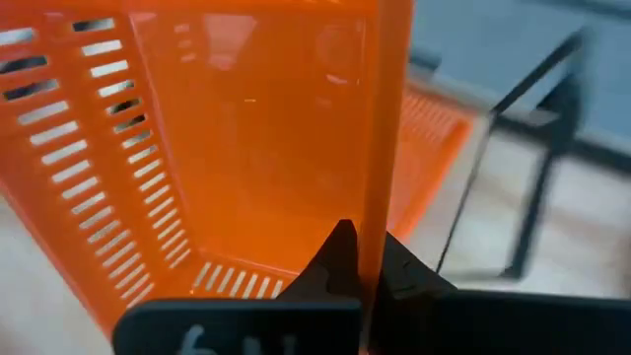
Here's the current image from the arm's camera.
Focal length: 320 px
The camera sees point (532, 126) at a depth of 0.389 m.
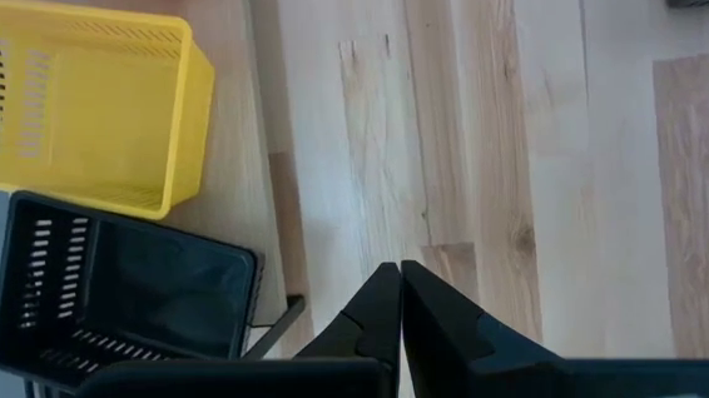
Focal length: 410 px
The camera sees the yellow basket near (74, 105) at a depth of 0.303 m.
